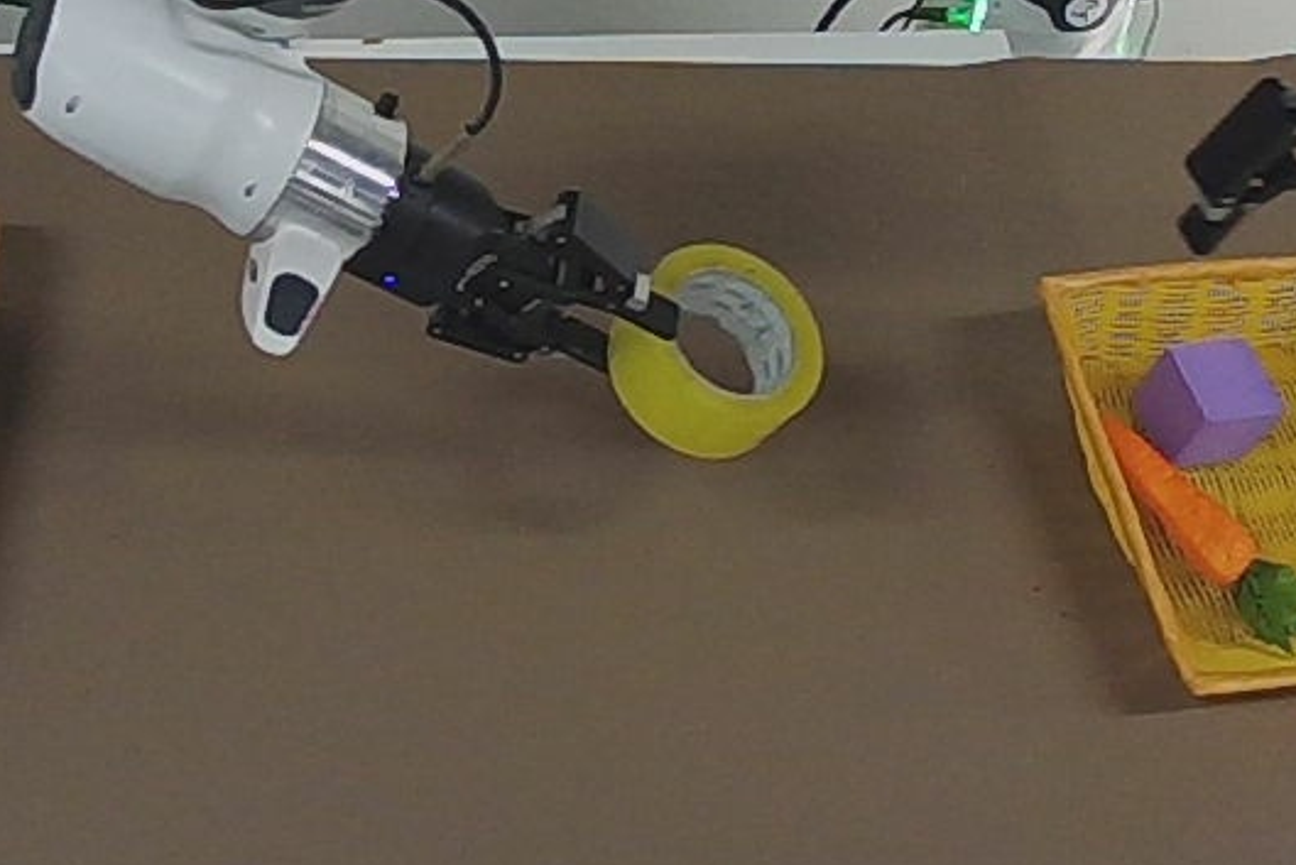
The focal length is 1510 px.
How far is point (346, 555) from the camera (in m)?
0.98
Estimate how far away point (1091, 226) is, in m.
1.15
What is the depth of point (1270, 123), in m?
0.64
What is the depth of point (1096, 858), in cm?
87.5
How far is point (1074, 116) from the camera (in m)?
1.21
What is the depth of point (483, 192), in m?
0.76
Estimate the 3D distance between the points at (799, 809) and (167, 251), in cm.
60.2
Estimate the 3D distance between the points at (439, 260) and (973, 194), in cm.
57.5
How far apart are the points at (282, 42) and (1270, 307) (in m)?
0.73
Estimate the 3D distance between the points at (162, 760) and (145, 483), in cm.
19.4
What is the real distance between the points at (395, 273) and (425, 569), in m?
0.29
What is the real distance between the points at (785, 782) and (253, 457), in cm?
40.9
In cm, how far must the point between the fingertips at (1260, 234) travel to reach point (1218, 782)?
35.5
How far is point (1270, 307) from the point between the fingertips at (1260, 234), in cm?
36.4
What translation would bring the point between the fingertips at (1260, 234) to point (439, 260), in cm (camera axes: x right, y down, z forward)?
-40.3, 1.3, 0.4
